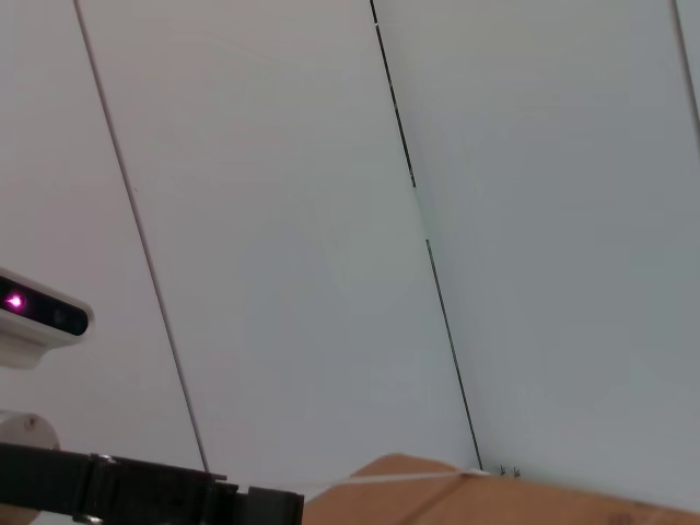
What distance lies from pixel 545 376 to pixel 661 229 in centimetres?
26.8

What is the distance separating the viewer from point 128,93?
0.704 metres

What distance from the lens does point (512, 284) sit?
2.835 feet

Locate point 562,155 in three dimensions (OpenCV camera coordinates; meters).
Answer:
(0.230, -0.121, 0.745)

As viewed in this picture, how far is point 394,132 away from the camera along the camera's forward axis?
92.0 centimetres

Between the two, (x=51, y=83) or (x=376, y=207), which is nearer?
(x=51, y=83)

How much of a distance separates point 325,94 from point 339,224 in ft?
0.548

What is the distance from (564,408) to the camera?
854mm

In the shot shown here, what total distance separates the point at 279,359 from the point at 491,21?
0.474 meters

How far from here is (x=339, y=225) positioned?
0.868 m

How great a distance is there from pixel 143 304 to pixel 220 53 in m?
0.296

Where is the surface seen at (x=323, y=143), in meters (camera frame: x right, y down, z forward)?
(-0.044, -0.154, 0.849)

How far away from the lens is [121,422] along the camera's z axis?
710mm

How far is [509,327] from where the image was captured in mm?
890

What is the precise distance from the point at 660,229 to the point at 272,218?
1.418 feet

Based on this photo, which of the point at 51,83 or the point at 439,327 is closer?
the point at 51,83

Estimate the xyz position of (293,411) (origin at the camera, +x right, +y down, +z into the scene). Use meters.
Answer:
(-0.080, 0.186, 0.836)

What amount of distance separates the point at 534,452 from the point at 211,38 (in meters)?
0.676

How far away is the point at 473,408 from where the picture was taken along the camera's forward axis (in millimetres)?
995

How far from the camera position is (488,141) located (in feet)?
2.701

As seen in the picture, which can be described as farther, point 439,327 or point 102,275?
point 439,327
